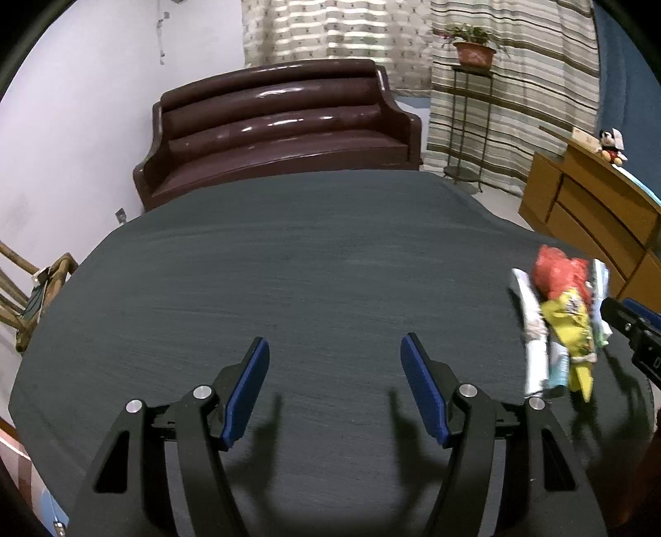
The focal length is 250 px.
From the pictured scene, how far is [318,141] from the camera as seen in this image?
4.928 feet

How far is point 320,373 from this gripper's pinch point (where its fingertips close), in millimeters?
33

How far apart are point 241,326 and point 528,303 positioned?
226 millimetres

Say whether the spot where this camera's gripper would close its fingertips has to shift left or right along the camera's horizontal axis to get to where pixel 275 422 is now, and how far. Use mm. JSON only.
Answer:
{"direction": "left", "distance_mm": 34}

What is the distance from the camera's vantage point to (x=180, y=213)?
36.0cm

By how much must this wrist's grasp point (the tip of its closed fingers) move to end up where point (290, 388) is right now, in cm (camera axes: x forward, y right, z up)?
(1.3, -2.7, -3.3)

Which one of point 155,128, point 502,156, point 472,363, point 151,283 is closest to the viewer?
point 472,363

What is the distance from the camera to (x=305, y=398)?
0.14 m

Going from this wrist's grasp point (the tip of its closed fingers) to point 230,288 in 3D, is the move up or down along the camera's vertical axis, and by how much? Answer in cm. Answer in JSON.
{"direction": "up", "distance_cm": 2.6}

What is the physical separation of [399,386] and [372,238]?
0.516 ft

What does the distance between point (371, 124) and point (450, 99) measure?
0.69 metres

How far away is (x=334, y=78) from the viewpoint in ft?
4.90

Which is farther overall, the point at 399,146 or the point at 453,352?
the point at 399,146

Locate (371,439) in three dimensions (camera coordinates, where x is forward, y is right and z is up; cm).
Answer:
(11.7, 2.0, -8.9)

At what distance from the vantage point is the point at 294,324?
0.588ft

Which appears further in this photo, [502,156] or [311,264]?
[502,156]

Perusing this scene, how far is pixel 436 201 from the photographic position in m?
0.34

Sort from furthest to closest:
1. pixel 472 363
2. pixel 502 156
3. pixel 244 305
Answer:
1. pixel 502 156
2. pixel 244 305
3. pixel 472 363

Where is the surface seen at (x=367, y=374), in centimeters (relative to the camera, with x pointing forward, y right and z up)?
(14.9, 2.0, -6.0)

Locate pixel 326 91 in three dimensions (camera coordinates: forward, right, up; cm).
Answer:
(151.1, -6.5, 139.4)

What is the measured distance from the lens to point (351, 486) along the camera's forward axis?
9.7 cm

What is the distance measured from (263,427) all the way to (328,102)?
6.661 feet

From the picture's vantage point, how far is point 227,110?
4.666ft

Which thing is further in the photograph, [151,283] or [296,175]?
[296,175]

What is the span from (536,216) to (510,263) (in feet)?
4.92

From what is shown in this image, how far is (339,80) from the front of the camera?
150.0 cm

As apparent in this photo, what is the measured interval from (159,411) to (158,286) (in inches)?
7.95
